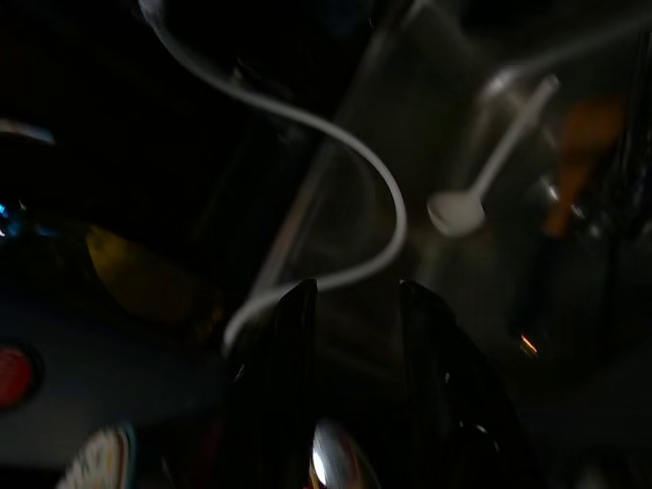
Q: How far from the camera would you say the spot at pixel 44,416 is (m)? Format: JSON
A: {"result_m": 0.264}
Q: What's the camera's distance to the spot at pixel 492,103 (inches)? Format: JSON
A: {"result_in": 24.1}
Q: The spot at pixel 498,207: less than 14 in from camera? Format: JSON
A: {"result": false}
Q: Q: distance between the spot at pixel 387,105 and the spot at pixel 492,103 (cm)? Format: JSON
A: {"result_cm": 18.1}
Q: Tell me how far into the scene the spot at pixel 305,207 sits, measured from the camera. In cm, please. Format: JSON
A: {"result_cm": 49.3}
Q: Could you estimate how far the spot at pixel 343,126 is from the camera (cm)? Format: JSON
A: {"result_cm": 51.9}
